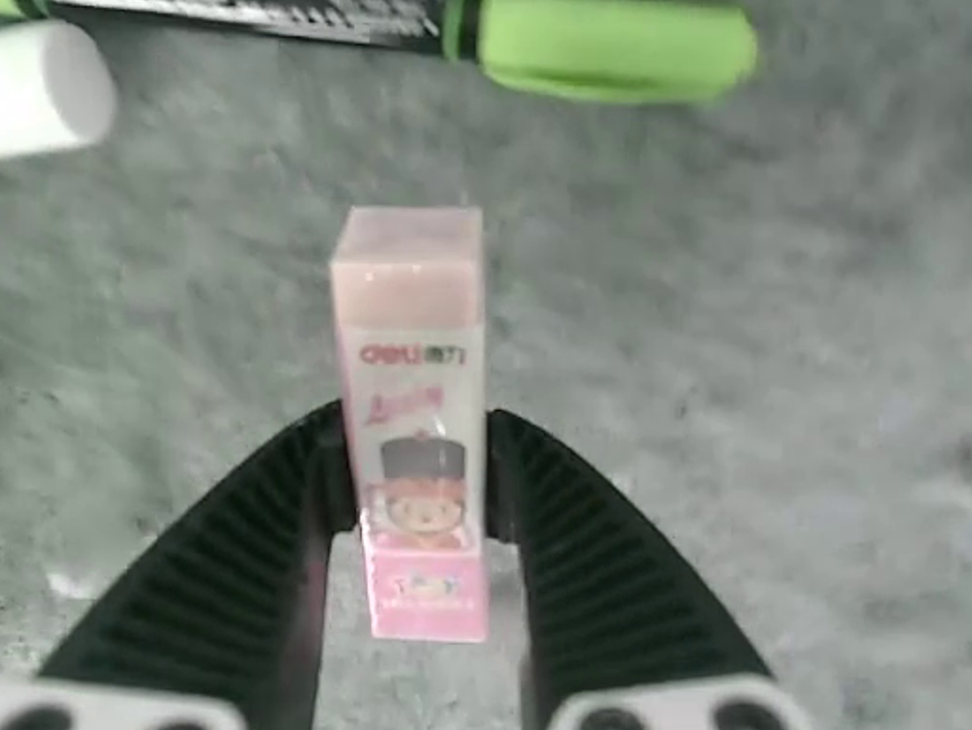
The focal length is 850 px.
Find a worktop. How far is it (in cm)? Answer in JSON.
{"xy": [878, 317], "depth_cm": 15.9}
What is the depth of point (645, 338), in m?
0.166
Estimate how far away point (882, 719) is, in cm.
21.0
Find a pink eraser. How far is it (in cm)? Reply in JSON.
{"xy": [408, 317], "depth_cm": 10.7}
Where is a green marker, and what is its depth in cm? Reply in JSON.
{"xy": [368, 21], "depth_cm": 13.1}
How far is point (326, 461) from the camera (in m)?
0.116
